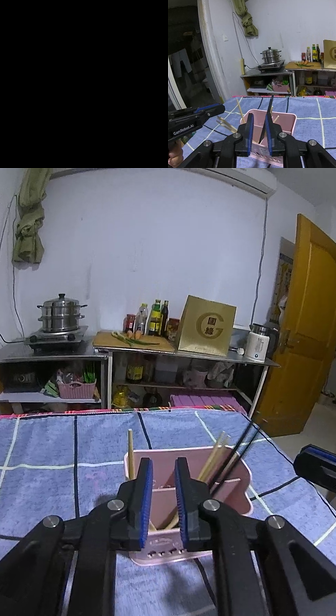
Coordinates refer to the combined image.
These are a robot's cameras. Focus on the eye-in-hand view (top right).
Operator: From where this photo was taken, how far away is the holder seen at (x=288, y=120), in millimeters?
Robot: 240 mm.
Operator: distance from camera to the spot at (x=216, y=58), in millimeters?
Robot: 1156 mm.
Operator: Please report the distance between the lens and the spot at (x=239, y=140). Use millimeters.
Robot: 70 mm.
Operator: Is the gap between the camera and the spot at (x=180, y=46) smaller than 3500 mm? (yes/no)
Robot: Yes.
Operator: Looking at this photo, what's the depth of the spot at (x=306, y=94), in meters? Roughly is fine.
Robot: 1.32 m.
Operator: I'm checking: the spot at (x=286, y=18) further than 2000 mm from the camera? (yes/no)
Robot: No.
